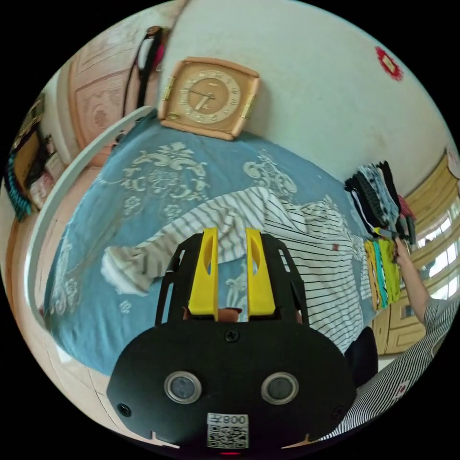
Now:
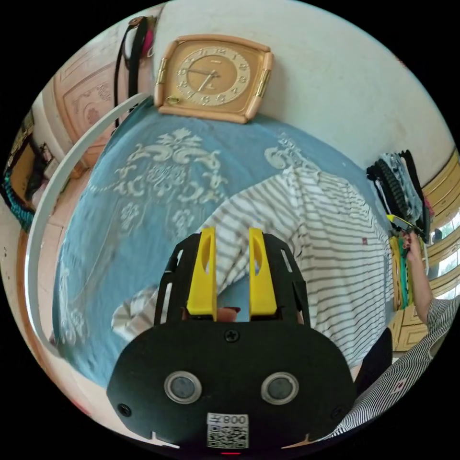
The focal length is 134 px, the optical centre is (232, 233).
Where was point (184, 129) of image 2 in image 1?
[180, 142]
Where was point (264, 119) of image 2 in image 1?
[248, 136]
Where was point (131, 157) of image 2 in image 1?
[136, 161]
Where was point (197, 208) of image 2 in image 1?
[184, 203]
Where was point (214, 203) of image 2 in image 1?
[197, 201]
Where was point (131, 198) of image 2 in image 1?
[134, 192]
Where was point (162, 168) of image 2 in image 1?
[160, 172]
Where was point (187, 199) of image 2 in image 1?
[177, 196]
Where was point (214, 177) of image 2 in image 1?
[200, 182]
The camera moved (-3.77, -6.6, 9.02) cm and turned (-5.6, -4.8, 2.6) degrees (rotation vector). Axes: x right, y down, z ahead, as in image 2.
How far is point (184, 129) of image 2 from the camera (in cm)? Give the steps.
In image 1: (180, 142)
Lens distortion: too large to triangulate
Depth ~ 41.2 cm
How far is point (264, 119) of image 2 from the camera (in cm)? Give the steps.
In image 1: (248, 136)
Lens distortion: too large to triangulate
Depth ~ 56.7 cm
